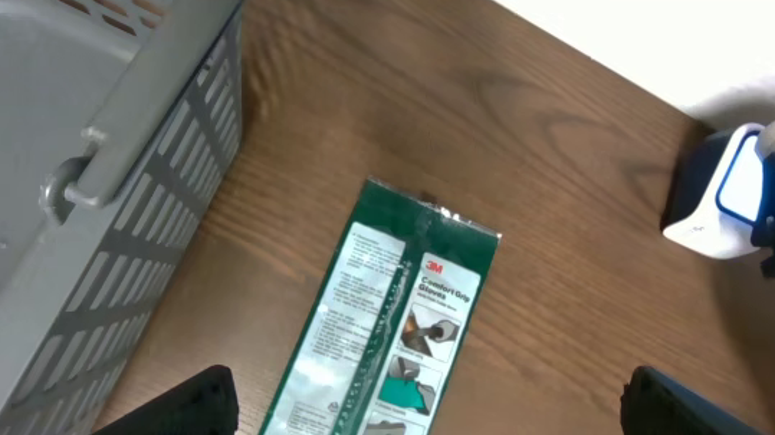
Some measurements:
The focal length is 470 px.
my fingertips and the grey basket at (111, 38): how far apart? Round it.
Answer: 16 inches
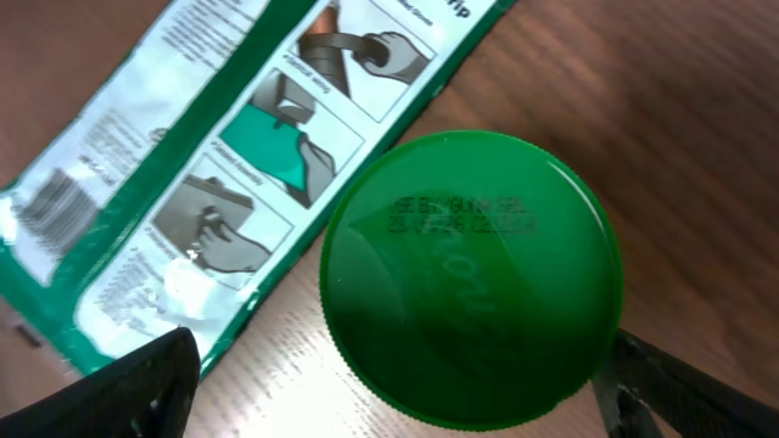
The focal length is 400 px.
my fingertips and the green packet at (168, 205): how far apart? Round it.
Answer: 5 inches
